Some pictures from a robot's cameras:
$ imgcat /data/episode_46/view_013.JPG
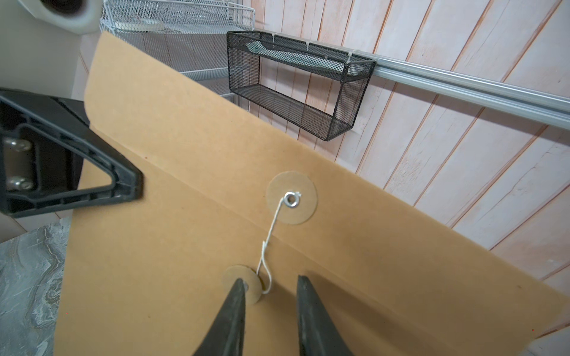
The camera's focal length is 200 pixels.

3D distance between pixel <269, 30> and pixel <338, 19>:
8.3 in
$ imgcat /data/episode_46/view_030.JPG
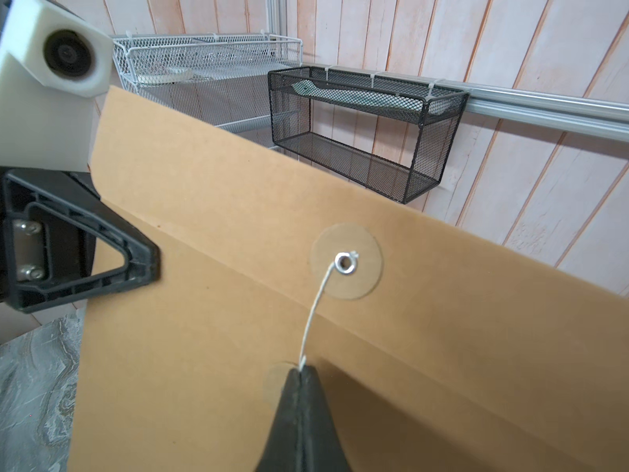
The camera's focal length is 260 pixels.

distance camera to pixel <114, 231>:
4.3 in
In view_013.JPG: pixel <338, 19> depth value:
17.5 in
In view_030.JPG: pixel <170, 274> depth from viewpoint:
4.4 in
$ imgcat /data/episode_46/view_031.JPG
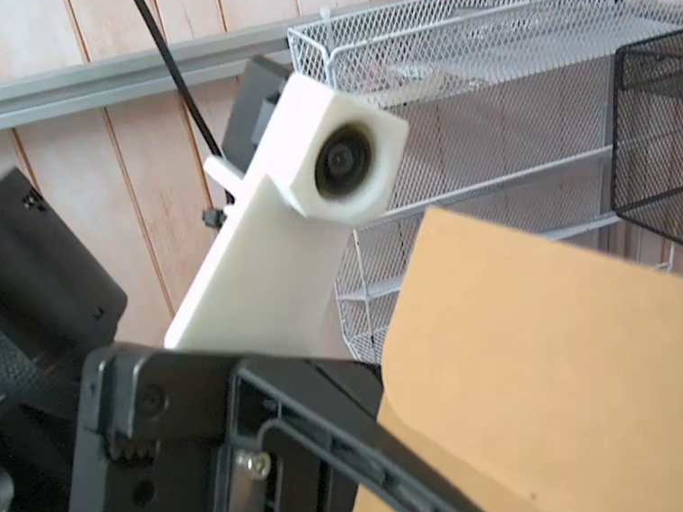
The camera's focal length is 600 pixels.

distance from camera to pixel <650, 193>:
21.5 in
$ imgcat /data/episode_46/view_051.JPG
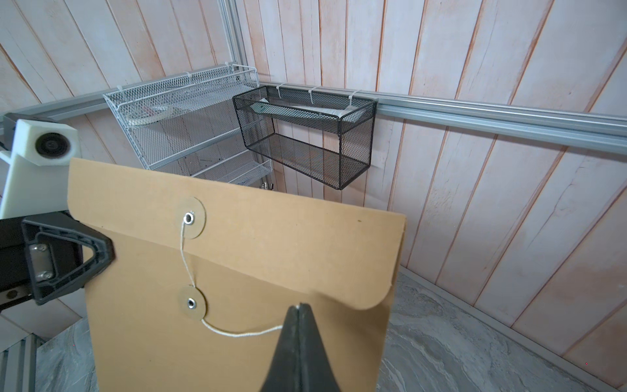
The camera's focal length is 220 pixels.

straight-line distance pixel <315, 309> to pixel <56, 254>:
8.7 in
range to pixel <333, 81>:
20.1 in
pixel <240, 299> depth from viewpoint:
5.0 in
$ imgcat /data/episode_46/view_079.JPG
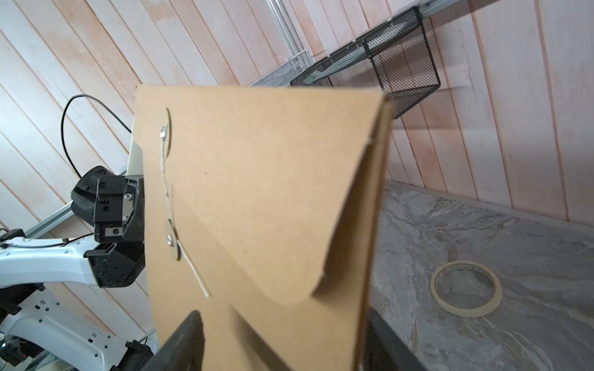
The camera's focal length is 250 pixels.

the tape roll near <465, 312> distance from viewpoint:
15.1 in
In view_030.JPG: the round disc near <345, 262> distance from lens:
3.6 in
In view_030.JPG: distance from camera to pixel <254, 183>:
3.6 in
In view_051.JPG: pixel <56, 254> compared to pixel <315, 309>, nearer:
pixel <315, 309>
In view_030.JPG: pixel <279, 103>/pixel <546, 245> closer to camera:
pixel <546, 245>
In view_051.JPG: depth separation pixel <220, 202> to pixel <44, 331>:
16.5 in
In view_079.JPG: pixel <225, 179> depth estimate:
3.3 in
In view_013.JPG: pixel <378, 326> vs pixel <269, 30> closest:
pixel <378, 326>
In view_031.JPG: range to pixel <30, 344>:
7.9 in
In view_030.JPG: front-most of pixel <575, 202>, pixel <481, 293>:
pixel <481, 293>
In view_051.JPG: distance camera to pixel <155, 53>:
21.4 in
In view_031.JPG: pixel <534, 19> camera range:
21.7 in
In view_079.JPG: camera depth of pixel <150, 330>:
30.6 in
